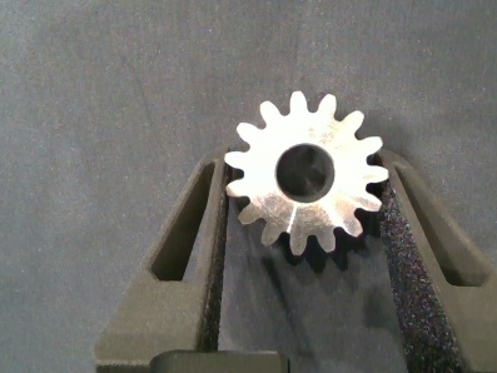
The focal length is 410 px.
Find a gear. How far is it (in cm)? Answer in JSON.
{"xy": [309, 173], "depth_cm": 12.3}
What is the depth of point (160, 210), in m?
0.133
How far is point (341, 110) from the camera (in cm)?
12.8
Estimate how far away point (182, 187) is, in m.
0.132
